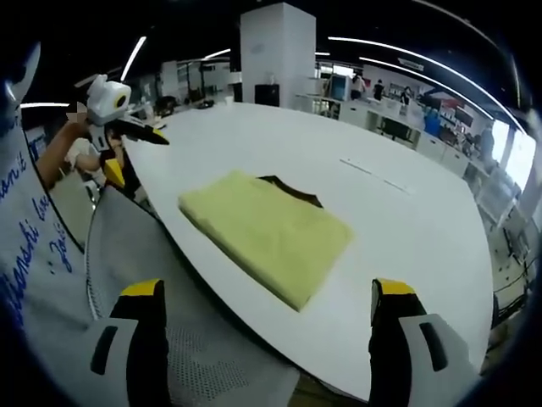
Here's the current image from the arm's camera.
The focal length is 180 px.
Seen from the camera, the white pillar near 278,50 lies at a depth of 211 centimeters.
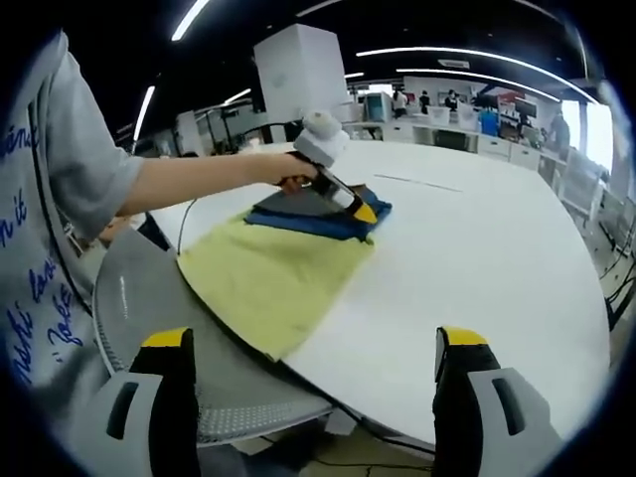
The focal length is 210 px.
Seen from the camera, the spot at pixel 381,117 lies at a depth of 216 centimeters.
